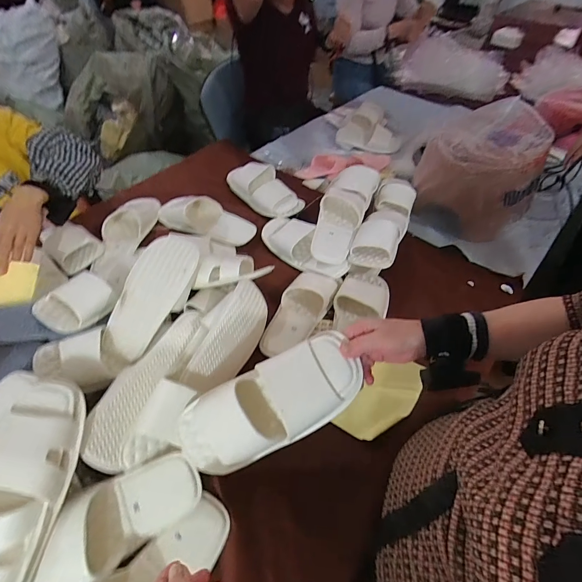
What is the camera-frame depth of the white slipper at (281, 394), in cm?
45.0
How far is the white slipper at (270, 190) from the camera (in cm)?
88.4
